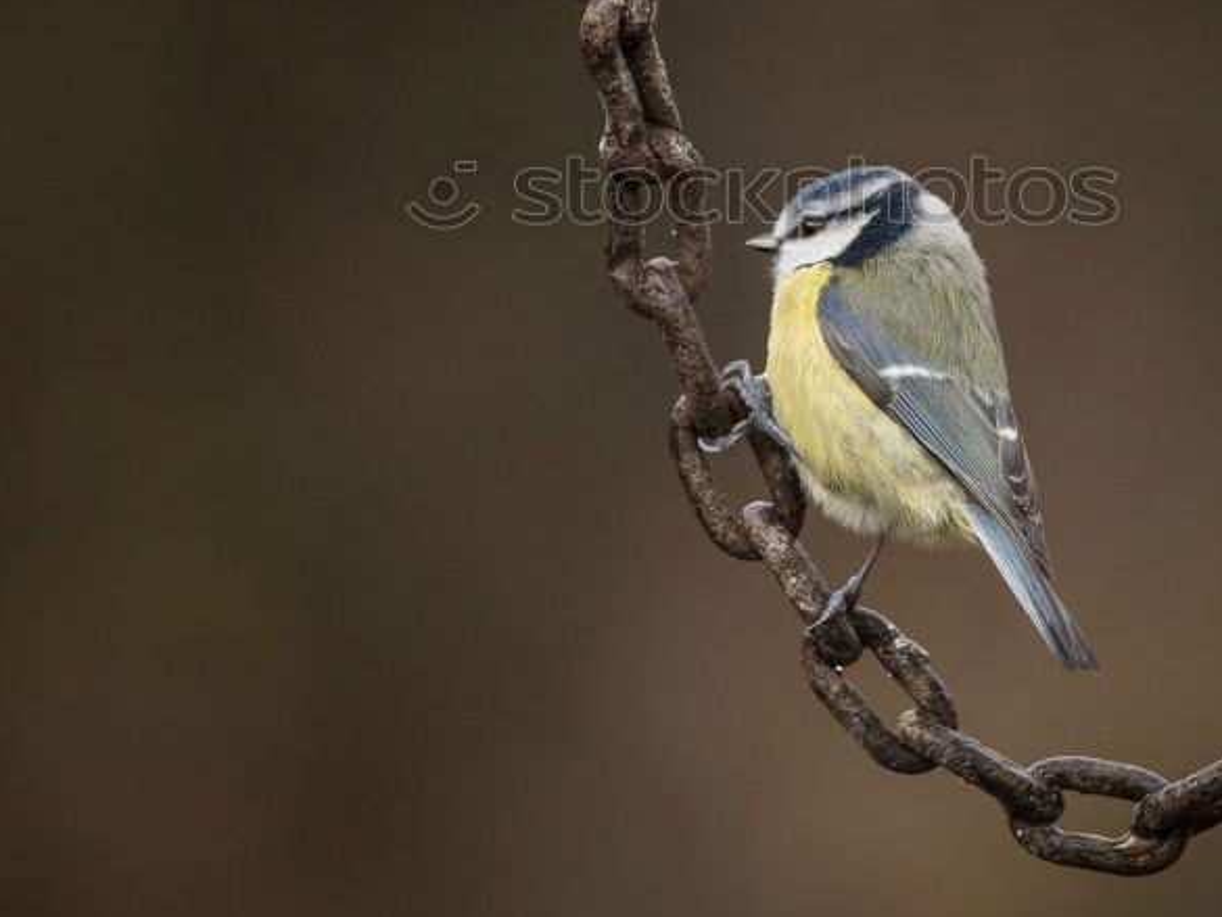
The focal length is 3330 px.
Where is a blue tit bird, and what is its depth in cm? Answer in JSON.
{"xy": [903, 383], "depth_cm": 70.5}
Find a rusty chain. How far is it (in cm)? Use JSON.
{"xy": [682, 278], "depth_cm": 57.0}
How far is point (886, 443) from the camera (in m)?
0.71
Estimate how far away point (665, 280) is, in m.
0.57
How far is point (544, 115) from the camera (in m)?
0.85
